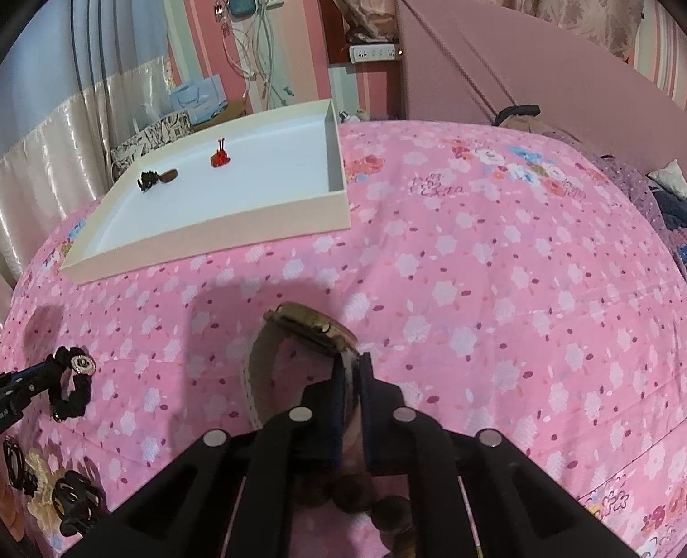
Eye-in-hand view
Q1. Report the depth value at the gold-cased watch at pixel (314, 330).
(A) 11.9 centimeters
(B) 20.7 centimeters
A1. A

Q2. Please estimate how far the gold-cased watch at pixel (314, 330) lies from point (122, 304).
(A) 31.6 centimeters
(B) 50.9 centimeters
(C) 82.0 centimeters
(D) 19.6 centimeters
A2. D

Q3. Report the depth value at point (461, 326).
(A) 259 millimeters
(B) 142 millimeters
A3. B

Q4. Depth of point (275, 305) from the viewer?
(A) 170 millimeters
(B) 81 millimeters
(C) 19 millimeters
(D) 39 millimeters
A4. A

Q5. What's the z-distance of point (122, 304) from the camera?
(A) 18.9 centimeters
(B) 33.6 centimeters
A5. A

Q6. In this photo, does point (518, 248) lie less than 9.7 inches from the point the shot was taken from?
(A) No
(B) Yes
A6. B

